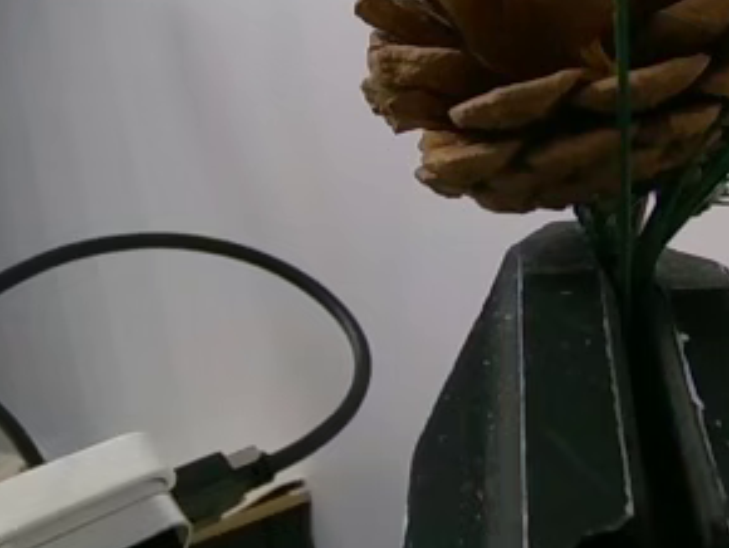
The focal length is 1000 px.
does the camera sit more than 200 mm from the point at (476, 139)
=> no
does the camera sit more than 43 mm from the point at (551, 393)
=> yes
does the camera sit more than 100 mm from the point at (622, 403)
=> no
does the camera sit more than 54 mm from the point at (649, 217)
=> yes
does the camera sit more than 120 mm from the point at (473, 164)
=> no
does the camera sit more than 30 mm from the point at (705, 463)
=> yes
